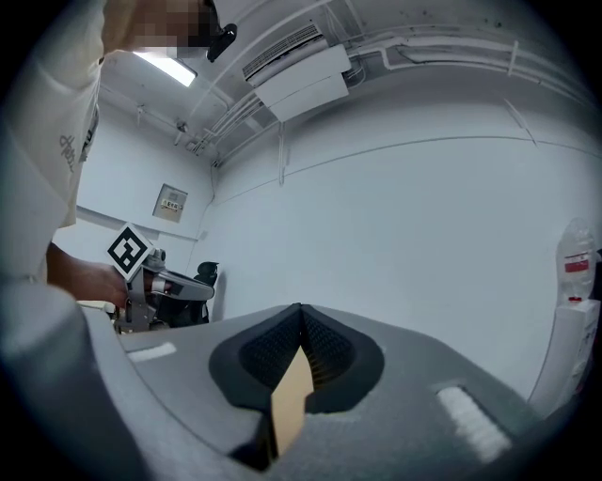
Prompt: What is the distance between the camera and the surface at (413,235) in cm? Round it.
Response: roughly 69 centimeters

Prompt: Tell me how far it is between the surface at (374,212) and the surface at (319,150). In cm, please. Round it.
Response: roughly 83 centimeters

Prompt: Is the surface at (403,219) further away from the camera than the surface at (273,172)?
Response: no

